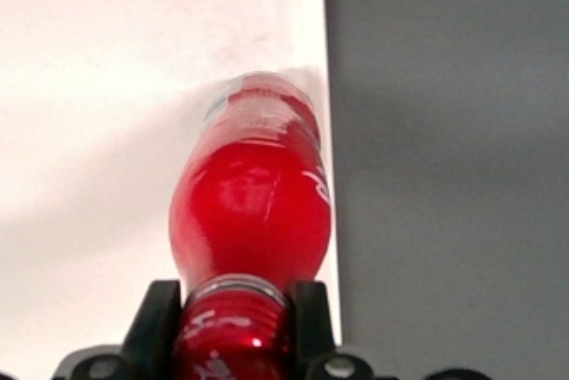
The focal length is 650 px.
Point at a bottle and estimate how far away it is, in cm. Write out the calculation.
Pixel: (252, 213)
Edge pixels: (174, 255), (323, 255)
Size in the image = 323 - 174 = 149 px
Actual size: about 4.0 cm
Distance = focal length * actual size / size in the image = 650 * 4.0 / 149 = 17.4 cm
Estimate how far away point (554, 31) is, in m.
0.34
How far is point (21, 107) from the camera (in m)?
0.33
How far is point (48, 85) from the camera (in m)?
0.33
